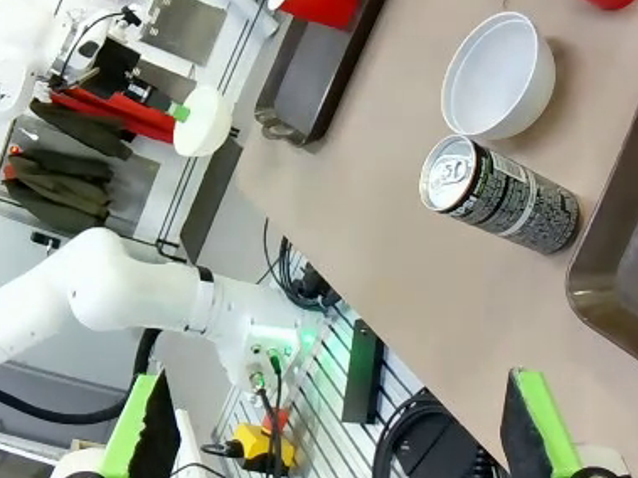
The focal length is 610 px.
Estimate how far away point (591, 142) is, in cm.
43.1
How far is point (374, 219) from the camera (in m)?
0.67
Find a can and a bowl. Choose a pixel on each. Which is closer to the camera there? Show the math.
Can: at (473, 184), depth: about 36.6 cm
Bowl: at (499, 78), depth: about 52.9 cm
Depths: 36.6 < 52.9
Closer: can
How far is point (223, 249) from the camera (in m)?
3.83
